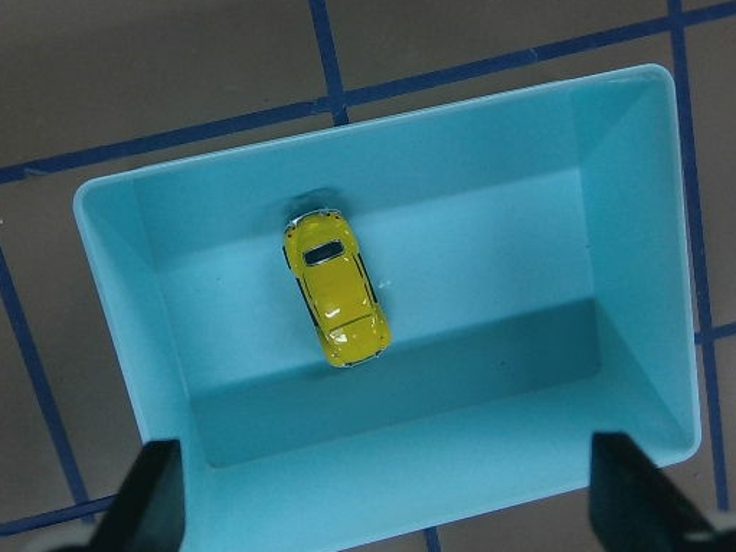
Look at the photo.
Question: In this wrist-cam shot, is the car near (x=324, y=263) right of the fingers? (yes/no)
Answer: no

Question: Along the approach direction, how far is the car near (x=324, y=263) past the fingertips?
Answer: 26.5 cm forward.

